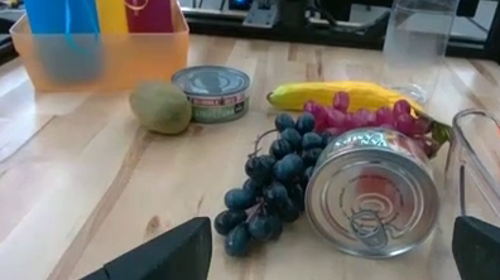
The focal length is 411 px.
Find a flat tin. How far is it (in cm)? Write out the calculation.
Location: (211, 92)
Edges: (186, 94), (248, 94)
Apparent size = 248 − 186 = 62 px
True size ≈ 6.3 cm
Depth = focal length × true size / apparent size = 411 × 6.3 / 62 = 41.8 cm
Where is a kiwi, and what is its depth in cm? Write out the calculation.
Location: (163, 109)
Edges: (131, 107), (191, 107)
Apparent size = 191 − 131 = 60 px
True size ≈ 5.5 cm
Depth = focal length × true size / apparent size = 411 × 5.5 / 60 = 37.7 cm
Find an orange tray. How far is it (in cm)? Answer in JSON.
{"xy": [97, 49], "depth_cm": 44.7}
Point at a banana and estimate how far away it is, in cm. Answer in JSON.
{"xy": [368, 94], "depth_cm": 45.5}
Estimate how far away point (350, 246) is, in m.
0.281
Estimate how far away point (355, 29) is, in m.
0.727
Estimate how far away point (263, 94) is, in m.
0.505
